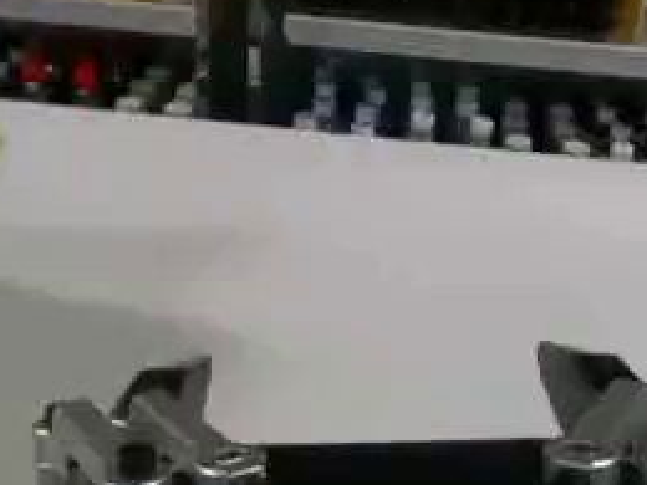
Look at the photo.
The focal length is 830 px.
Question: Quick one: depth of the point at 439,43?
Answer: 104.7 centimeters

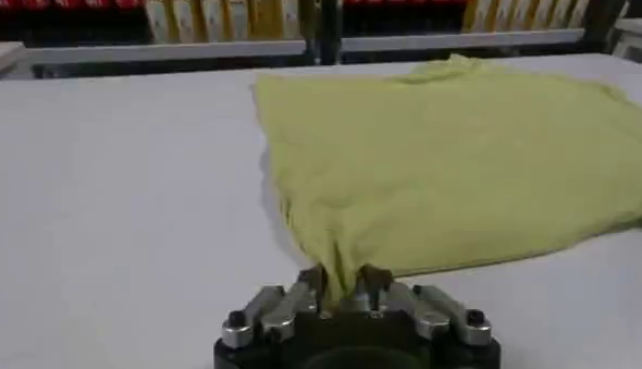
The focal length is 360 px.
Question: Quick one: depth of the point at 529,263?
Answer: 23.2 centimeters

